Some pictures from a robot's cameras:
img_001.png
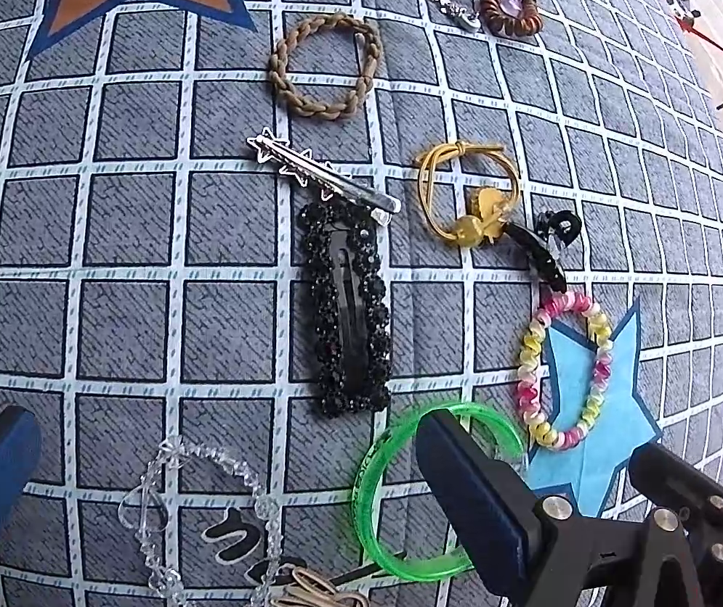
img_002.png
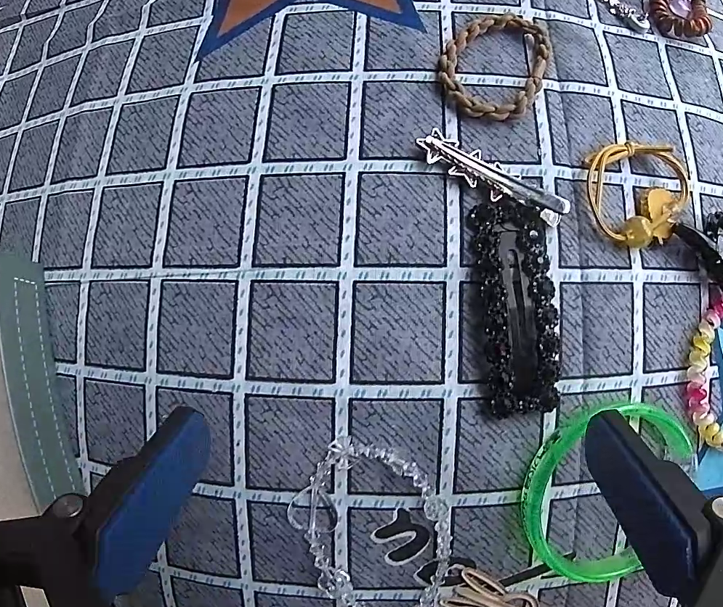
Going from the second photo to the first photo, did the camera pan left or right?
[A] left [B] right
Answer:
B
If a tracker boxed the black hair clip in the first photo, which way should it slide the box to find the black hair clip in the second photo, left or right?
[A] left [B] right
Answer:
B
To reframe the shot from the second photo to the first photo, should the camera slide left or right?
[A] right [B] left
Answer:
A
